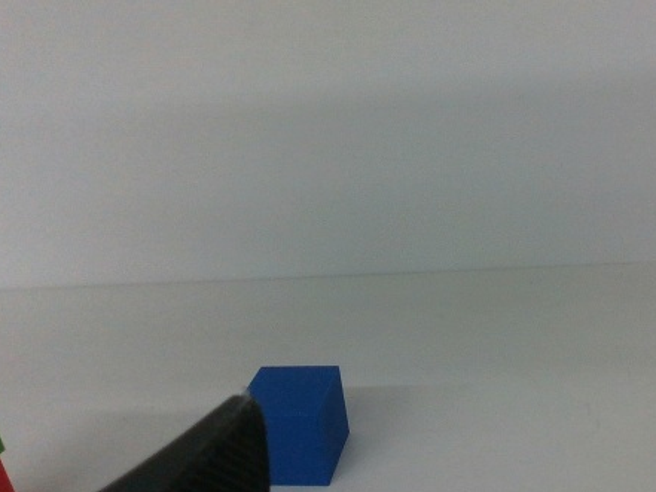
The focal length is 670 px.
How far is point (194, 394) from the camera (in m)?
0.49
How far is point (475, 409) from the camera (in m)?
0.45
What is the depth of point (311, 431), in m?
0.38
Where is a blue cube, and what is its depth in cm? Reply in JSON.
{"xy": [301, 424], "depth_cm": 37.3}
